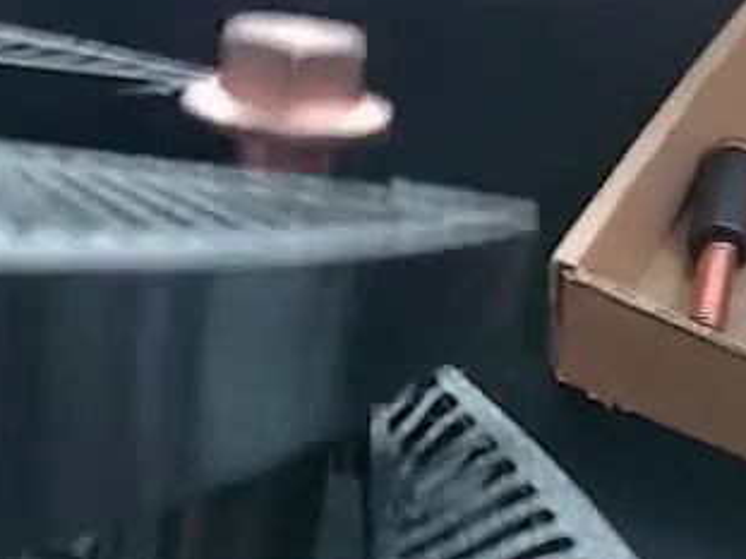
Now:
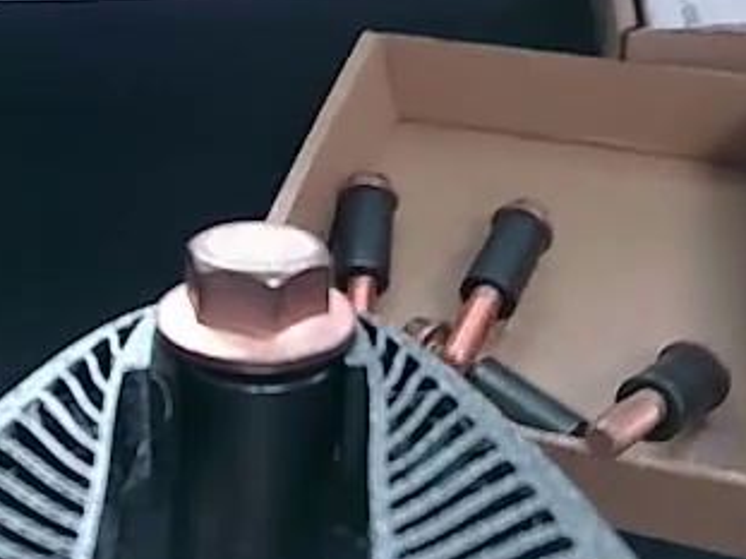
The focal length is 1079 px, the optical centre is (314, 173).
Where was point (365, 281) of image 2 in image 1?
[725, 250]
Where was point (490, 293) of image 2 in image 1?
out of view
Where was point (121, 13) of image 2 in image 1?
out of view
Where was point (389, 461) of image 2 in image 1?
on the gripper
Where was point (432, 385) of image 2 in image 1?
on the gripper
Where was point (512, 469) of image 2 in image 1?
on the gripper
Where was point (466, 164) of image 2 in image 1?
out of view
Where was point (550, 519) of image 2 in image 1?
on the gripper
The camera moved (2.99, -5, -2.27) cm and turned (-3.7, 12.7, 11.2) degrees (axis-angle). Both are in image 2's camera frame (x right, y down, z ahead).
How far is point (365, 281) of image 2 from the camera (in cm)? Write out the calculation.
In image 1: (725, 250)
Lens distortion: small
Without the rotation = (725, 250) rotated by (3.7, -12.7, -11.2) degrees = (470, 124)
Shift in y = 124 - 281 = -157 px
Pixels from centre = 124 - 173 = -49 px
Depth = (focal length * move down - pixels from centre * move ahead) / shift = (1079 * (-5) - (-49) * (-2.27)) / (-157) = (-5395 - 111.23) / (-157) = -5506.23 / (-157) = 35.1 cm
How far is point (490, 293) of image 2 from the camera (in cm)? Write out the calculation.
In image 1: out of view, so can't triangulate
Depth by eye: about 32.7 cm
